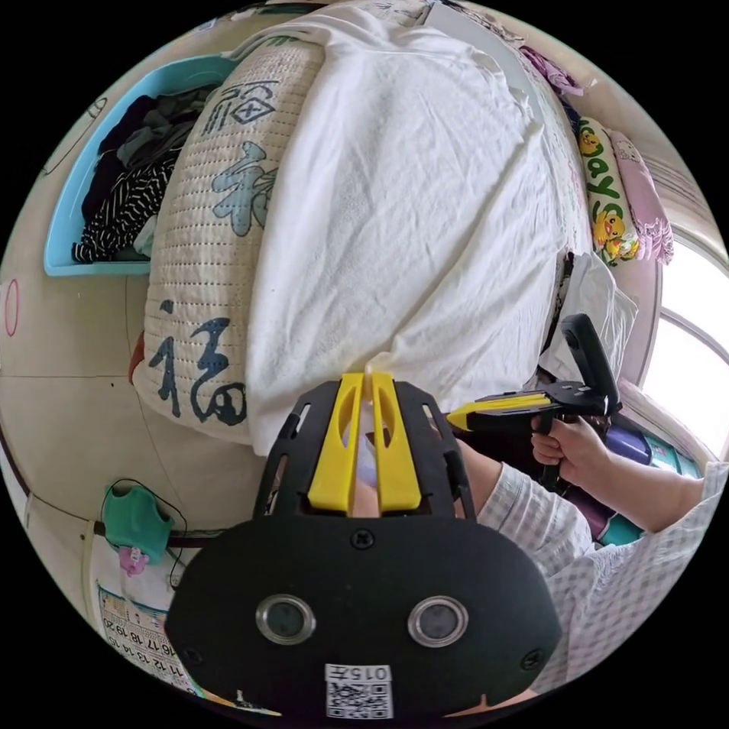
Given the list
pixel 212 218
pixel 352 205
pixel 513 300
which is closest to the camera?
pixel 212 218

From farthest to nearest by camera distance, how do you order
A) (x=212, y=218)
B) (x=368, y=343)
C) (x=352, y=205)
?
(x=368, y=343) > (x=352, y=205) > (x=212, y=218)

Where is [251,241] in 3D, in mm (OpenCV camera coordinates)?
(-89, -97, 139)

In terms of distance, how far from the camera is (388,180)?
0.16 m

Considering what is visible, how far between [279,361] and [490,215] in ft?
1.05

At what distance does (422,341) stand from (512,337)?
0.817 ft

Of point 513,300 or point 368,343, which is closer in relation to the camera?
point 368,343

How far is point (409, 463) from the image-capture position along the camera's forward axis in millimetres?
72

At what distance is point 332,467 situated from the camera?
7.1cm

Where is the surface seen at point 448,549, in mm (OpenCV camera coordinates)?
(22, 47, 40)

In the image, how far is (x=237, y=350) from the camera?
15.9cm

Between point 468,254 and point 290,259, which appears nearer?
point 290,259

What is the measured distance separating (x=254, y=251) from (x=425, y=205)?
17.5cm

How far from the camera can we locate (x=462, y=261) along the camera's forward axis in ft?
0.75

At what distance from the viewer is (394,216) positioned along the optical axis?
0.585 ft

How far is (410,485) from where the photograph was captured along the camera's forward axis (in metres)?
0.06

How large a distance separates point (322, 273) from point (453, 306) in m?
0.16

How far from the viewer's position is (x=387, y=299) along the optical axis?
0.673 feet

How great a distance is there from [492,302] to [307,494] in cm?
33.3

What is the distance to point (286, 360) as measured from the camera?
0.18 m

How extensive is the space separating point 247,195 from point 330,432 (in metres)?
0.18

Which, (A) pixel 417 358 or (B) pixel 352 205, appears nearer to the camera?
(B) pixel 352 205

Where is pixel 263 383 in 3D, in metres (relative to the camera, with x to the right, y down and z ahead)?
(-0.087, 0.016, 0.173)
